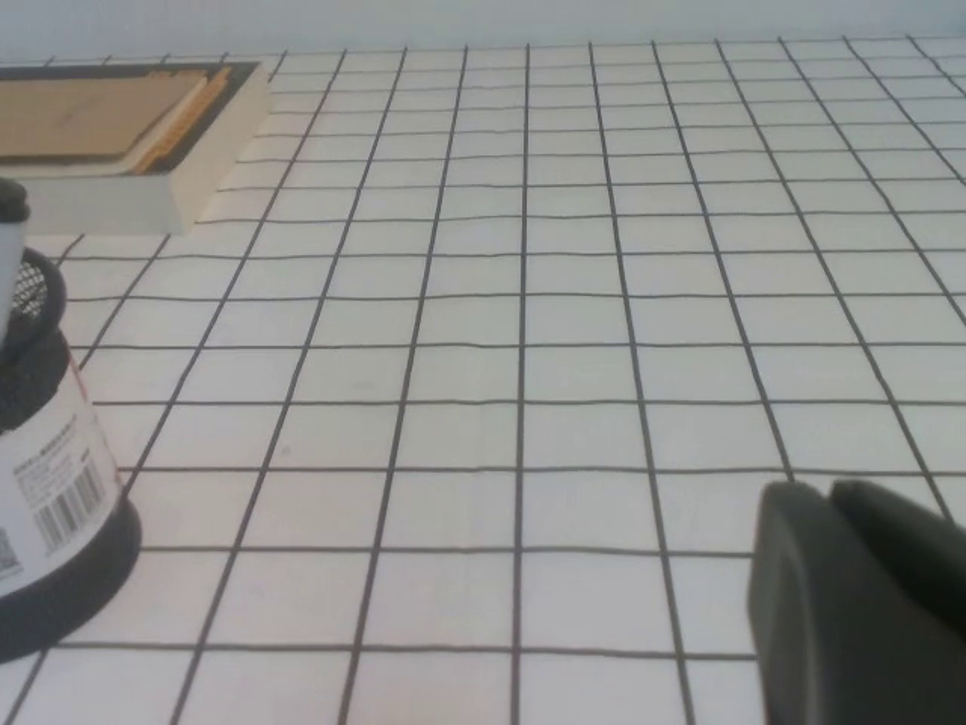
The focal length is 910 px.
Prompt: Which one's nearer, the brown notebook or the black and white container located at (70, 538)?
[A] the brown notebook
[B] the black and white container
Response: B

